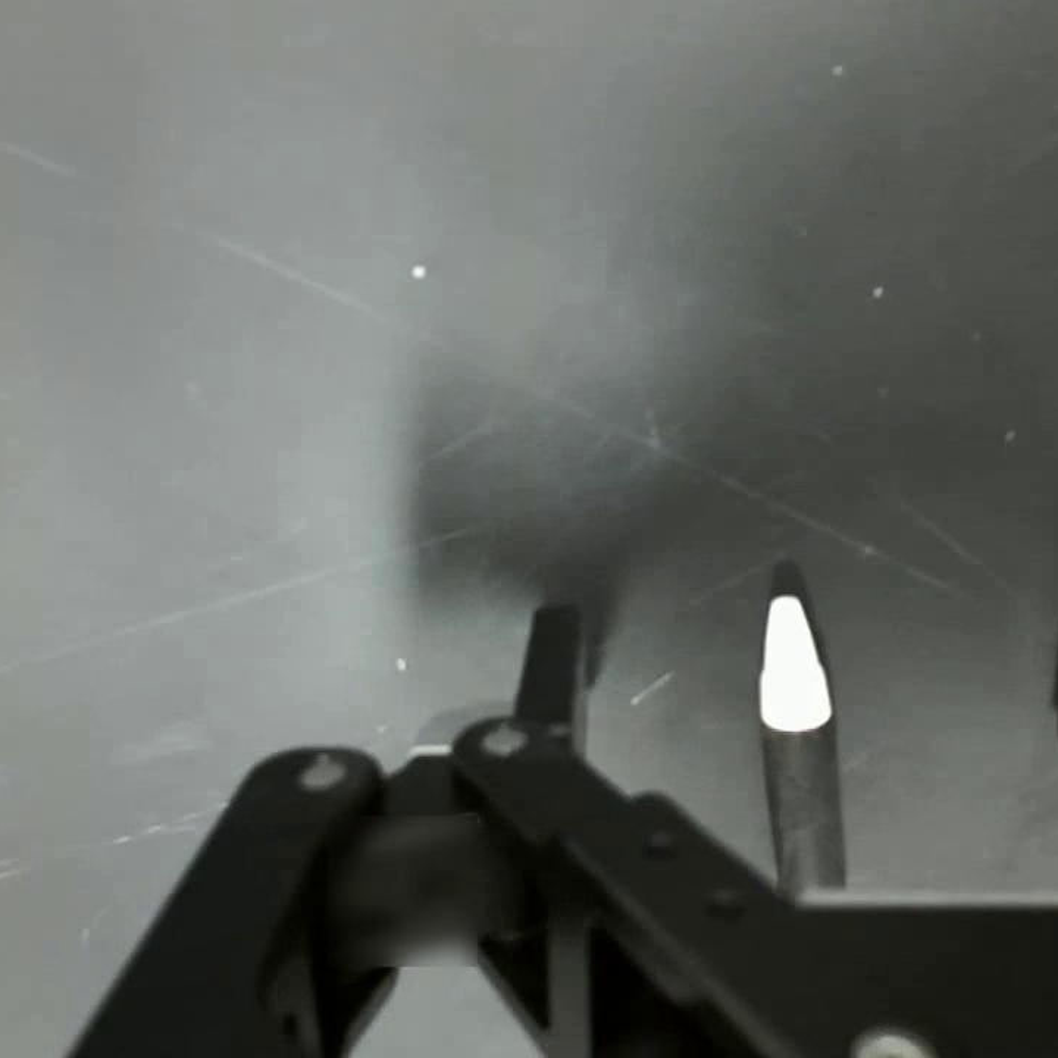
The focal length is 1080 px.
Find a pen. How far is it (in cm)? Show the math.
Pixel: (801, 764)
Edge pixels: (761, 731), (834, 726)
Apparent span = √((834 − 761)² + (731 − 726)²) = 73 px
Real span ≈ 1.2 cm
Distance from the camera = focal length × real span ÷ apparent span = 1080 × 1.2 ÷ 73 = 17.8 cm
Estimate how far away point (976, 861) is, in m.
0.18
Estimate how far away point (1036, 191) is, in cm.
14.9
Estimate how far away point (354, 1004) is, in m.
0.11
